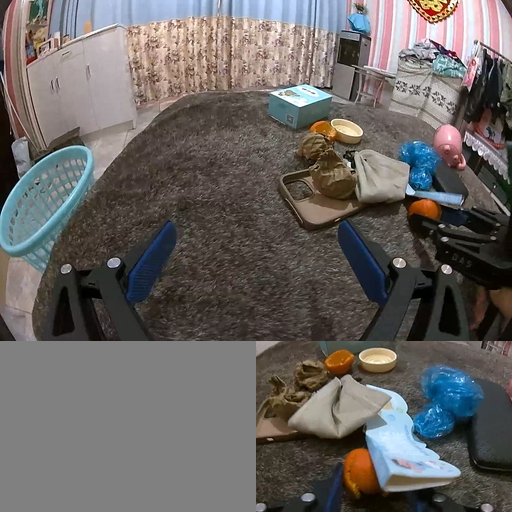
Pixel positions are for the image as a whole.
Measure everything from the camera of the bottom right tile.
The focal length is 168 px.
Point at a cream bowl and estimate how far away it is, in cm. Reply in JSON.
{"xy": [377, 359], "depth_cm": 26.3}
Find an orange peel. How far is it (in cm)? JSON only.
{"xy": [359, 474], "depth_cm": 10.0}
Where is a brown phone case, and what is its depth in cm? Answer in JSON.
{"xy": [272, 428], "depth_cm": 16.8}
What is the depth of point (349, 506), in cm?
11.0
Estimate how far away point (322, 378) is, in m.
0.21
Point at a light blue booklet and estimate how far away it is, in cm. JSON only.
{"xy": [410, 458], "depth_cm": 9.0}
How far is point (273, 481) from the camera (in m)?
0.12
